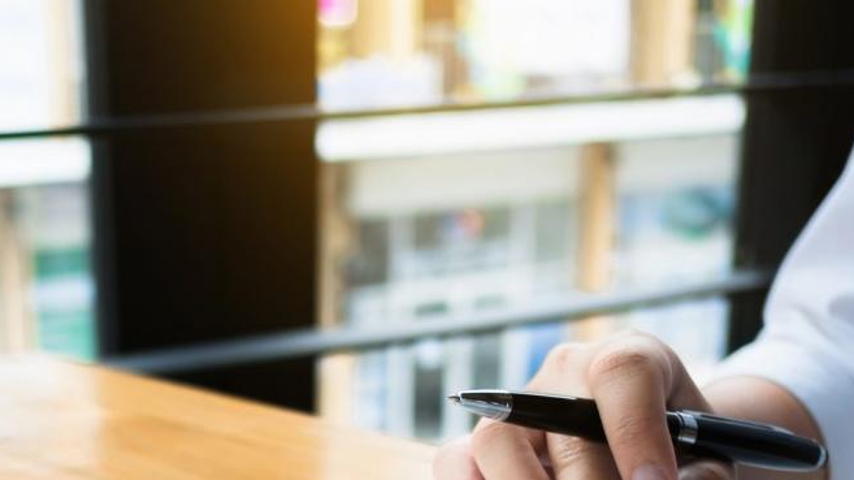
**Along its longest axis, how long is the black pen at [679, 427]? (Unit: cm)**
12.5 cm

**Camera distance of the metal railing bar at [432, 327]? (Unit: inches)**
78.4 in

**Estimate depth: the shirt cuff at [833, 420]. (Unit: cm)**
88.4 cm

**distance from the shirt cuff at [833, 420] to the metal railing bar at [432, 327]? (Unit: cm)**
113.2 cm

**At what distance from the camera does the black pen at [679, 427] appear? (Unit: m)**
0.745 m

